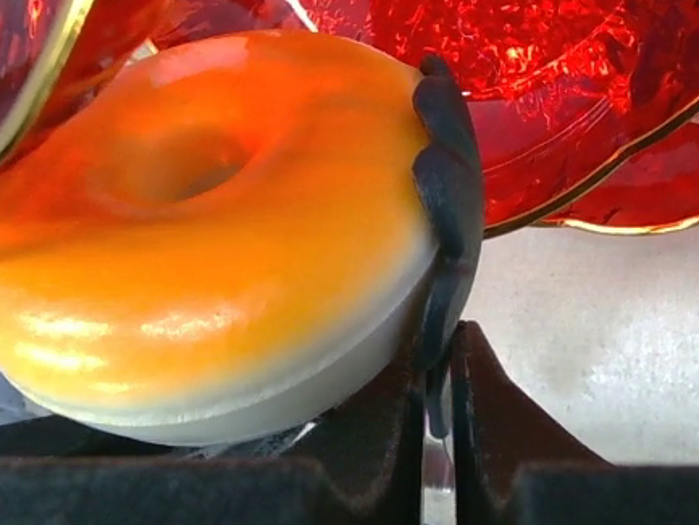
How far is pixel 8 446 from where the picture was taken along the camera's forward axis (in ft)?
0.492

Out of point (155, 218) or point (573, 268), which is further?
point (573, 268)

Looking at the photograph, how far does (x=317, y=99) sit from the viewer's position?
12.1 centimetres

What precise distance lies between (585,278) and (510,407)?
210 mm

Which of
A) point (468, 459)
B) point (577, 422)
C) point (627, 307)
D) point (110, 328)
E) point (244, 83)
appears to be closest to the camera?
point (468, 459)

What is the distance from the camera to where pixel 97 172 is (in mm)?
121

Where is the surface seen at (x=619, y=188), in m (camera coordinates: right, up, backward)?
(0.099, 0.027, -0.247)

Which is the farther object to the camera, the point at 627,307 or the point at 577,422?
the point at 577,422

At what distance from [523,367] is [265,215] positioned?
0.236m

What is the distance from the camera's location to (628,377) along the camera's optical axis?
285 mm

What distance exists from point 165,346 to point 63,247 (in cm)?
2.4

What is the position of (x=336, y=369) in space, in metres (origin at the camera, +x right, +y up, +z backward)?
(-0.002, -0.016, -0.106)

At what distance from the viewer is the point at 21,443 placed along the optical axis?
0.493 feet

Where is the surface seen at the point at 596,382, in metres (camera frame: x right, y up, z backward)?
(0.108, -0.052, -0.295)

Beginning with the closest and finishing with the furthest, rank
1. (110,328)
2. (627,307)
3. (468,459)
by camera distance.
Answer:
(468,459) → (110,328) → (627,307)

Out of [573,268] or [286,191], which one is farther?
[573,268]

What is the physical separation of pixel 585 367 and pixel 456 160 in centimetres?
21.4

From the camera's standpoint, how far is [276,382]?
0.103m

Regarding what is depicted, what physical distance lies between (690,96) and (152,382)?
106mm

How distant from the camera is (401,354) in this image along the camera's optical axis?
11.9 cm

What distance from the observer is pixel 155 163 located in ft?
0.409

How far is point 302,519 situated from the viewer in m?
0.034
